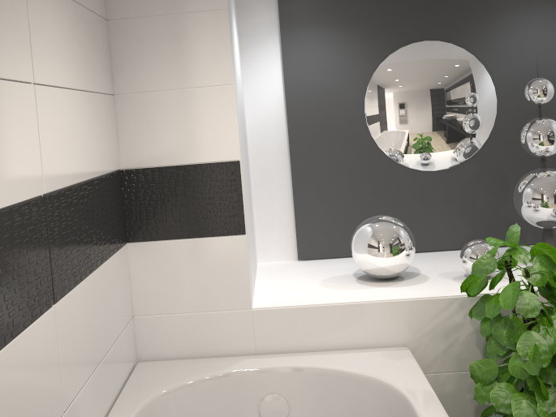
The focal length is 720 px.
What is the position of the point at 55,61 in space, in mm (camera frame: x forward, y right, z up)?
(1925, -614, 405)

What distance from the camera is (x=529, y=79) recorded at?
11.3 ft

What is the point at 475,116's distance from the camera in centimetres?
343

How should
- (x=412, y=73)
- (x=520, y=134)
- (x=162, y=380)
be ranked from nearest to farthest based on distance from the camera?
(x=162, y=380), (x=520, y=134), (x=412, y=73)

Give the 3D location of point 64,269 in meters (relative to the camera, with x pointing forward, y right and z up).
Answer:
(1.91, -0.57, -0.16)

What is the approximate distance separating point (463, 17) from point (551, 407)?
1826mm

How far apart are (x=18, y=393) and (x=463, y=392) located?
177 centimetres

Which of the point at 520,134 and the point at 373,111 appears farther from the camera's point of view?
the point at 373,111

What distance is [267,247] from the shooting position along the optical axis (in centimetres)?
356

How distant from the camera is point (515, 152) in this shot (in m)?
3.48

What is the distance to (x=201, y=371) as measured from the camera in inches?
102

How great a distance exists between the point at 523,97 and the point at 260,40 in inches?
49.8

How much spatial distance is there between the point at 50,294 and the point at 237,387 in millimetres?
1000

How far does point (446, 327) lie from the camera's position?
2739 millimetres

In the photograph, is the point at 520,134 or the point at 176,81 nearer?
the point at 176,81

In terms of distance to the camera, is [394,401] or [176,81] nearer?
[394,401]

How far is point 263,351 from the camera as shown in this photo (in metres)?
2.75

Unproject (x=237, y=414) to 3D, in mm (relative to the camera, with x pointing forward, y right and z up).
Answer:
(2591, -145, -719)

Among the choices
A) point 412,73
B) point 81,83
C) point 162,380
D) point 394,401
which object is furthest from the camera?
point 412,73

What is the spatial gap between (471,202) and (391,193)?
376mm

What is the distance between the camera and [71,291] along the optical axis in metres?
1.96

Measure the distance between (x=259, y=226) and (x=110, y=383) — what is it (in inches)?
54.2

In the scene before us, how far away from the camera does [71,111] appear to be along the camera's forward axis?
2.05 m
